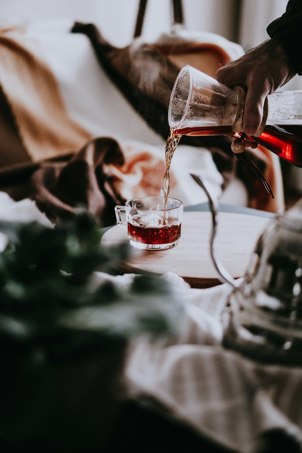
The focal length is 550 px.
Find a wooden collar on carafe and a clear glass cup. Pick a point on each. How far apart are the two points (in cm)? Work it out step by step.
Wooden collar on carafe: pixel (240, 110), depth ≈ 73.5 cm
Clear glass cup: pixel (152, 222), depth ≈ 80.5 cm
Difference across the image ≈ 18.9 cm
Depth difference = 80.5 - 73.5 = 7.0 cm
Straight-line distance = √(difference across the image² + depth difference²) = √(18.9² + 7.0²) = 20.2 cm
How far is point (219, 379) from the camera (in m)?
0.459
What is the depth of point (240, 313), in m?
0.494
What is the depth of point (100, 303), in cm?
44.0
